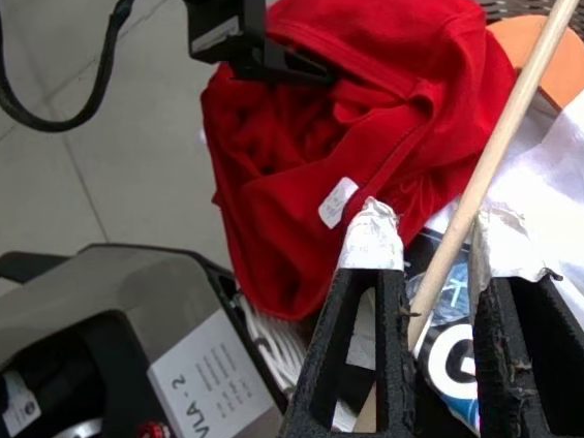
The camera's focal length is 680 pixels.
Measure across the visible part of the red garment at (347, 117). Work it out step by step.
True size ~ 20.8 cm
Edges: (222, 212), (484, 15)
Size in the image = sqrt((484 - 222)**2 + (212 - 15)**2) = 328 px
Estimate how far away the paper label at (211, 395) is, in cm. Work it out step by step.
True size ~ 9.7 cm
Edges: (182, 339), (233, 435)
Size in the image = sqrt((233 - 182)**2 + (435 - 339)**2) = 109 px
Distance from the camera = focal length * true size / size in the image = 680 * 9.7 / 109 = 60.5 cm
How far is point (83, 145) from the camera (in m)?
1.05
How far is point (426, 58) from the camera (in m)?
0.40
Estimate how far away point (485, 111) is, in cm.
40.3
